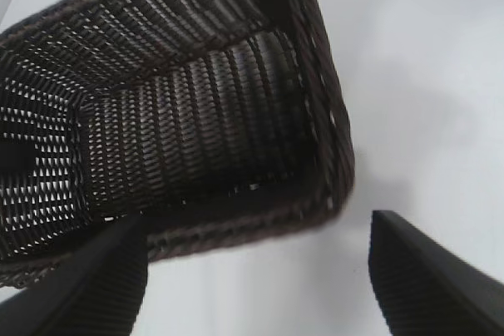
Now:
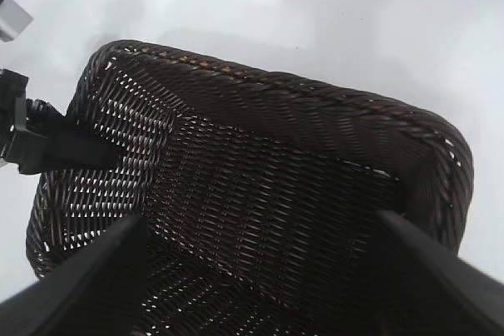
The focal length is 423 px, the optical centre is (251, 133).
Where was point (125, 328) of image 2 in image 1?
on the gripper
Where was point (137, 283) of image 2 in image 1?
on the gripper
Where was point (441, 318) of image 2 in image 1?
on the gripper
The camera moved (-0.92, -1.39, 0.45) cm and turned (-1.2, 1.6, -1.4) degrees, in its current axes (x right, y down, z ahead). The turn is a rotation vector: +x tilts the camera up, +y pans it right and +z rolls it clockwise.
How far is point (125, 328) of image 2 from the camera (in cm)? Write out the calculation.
Match in image 1: it moves with the camera, so can't triangulate
Depth by eye ≈ 10.4 cm
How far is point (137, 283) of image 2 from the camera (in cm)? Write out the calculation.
Match in image 1: it moves with the camera, so can't triangulate
Depth by eye ≈ 11.3 cm
